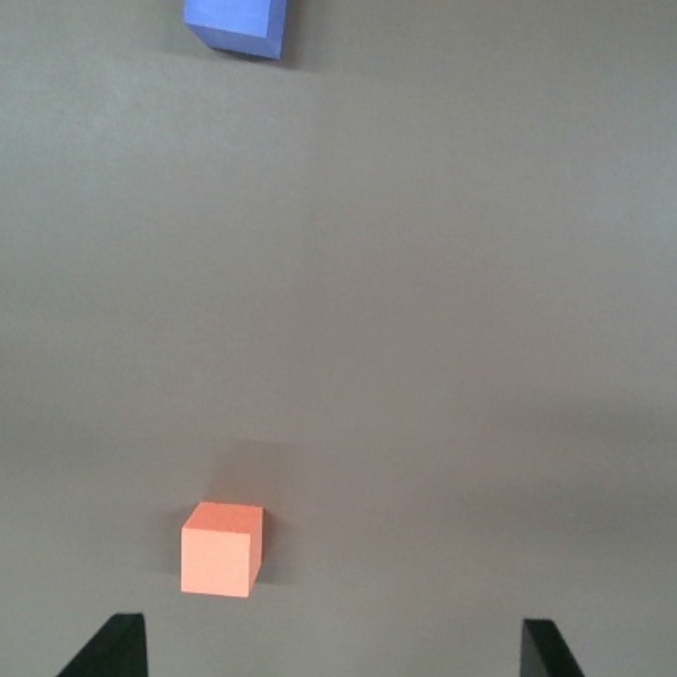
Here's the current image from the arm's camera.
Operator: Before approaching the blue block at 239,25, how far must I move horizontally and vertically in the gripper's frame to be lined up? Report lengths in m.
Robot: Move 0.086 meters left and 0.288 meters up.
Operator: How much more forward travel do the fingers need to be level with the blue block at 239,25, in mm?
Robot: Around 319 millimeters to go.
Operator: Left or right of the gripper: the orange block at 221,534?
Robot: Left, as far as I can tell.
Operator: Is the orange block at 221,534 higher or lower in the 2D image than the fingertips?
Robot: The orange block at 221,534 is higher in the 2D image.
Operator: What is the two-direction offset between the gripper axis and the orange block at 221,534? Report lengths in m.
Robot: It's 0.125 meters left and 0.104 meters down.
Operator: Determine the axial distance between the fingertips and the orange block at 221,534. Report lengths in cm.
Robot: 38.3 centimeters.
